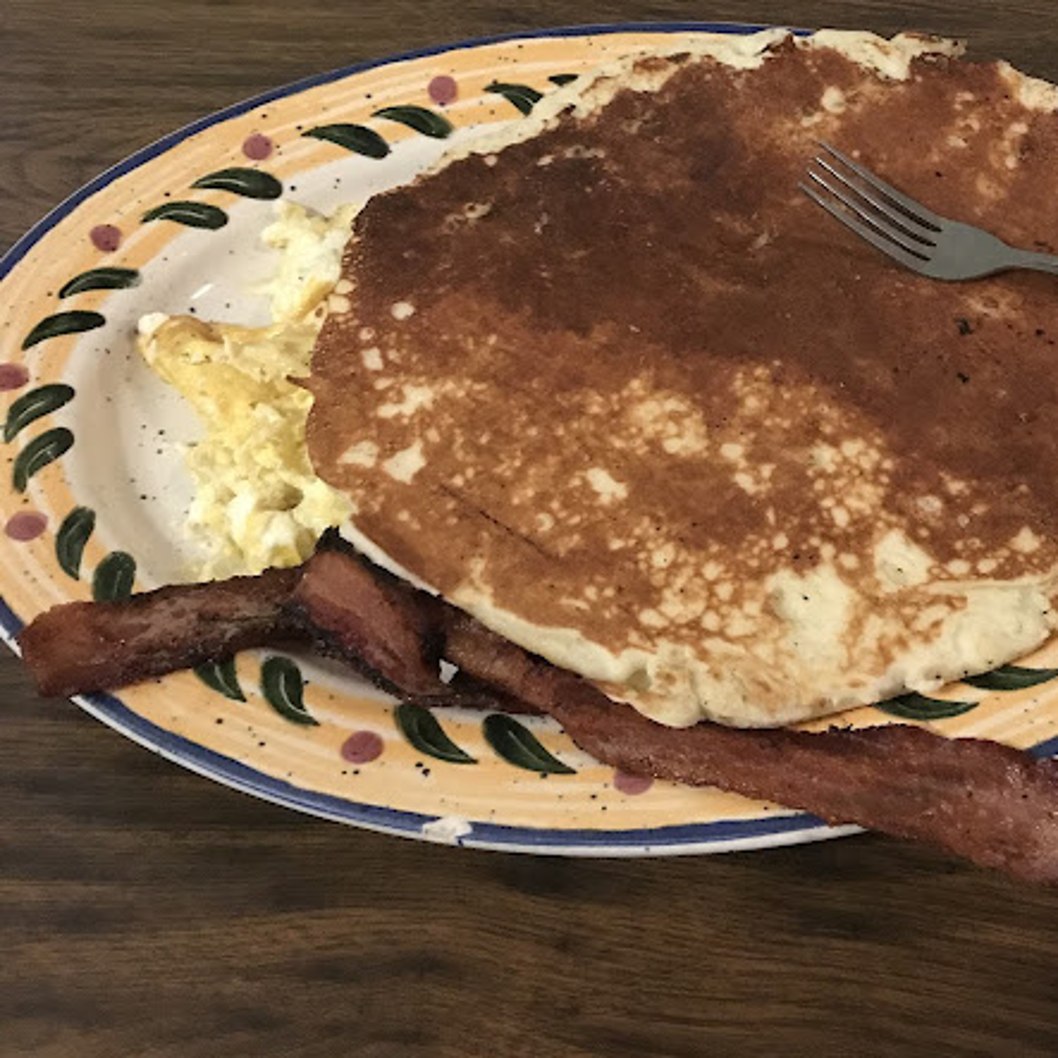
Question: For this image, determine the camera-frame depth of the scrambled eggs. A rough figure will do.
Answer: 66cm

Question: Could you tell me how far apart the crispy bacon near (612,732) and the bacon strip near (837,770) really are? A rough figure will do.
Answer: 6cm

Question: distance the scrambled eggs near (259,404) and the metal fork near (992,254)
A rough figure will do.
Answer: 22cm

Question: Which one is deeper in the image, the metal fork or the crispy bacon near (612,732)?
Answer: the metal fork

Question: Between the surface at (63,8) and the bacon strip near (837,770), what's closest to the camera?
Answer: the bacon strip near (837,770)

